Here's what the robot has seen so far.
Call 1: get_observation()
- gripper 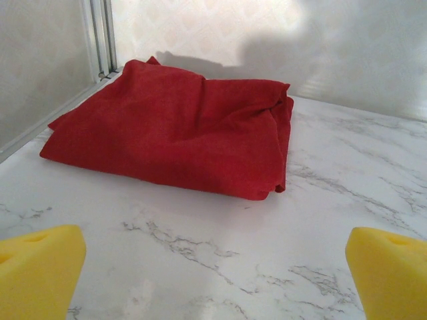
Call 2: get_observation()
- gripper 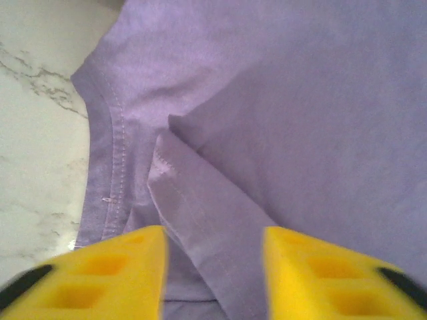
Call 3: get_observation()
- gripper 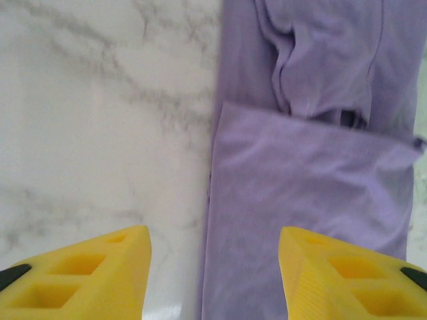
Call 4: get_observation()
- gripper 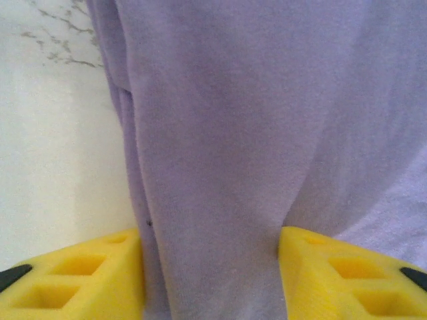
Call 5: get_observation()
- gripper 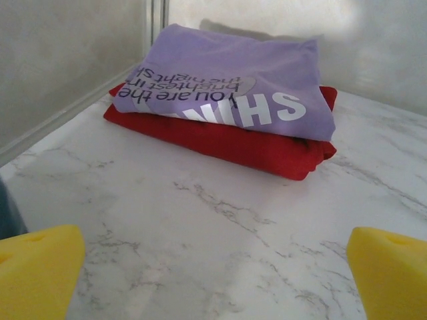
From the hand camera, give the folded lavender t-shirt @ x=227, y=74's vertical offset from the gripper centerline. 0.4 inches up.
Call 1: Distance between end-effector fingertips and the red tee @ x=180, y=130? 7.5 inches.
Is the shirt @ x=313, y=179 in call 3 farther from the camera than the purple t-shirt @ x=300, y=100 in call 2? Yes.
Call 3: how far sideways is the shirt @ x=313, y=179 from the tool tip 3.1 inches to the right.
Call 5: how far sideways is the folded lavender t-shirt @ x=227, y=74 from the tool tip 0.5 inches to the right.
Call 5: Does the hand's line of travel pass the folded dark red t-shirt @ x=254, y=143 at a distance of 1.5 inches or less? No.
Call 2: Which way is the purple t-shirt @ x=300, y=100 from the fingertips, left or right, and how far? 2.0 inches to the right.
